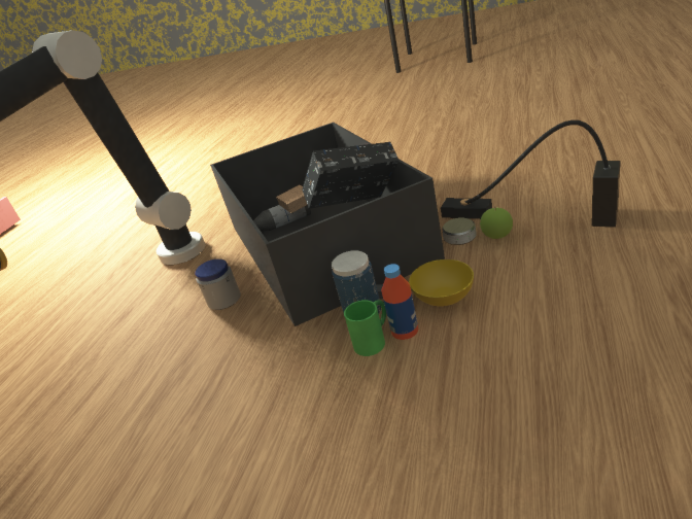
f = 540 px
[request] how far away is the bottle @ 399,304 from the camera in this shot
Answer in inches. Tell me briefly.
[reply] Estimated at 42.0 inches.
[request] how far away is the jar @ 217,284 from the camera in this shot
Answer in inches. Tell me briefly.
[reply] Estimated at 51.9 inches.
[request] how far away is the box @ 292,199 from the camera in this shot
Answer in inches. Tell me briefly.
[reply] Estimated at 62.0 inches.
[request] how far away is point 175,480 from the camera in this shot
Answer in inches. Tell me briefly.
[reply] Estimated at 37.3 inches.
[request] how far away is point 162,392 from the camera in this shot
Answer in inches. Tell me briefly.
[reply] Estimated at 45.2 inches.
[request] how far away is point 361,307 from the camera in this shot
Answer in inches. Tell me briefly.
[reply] Estimated at 43.8 inches.
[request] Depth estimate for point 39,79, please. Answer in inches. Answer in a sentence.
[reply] That's 49.1 inches.
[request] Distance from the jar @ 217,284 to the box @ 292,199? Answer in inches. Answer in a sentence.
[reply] I'd say 14.9 inches.
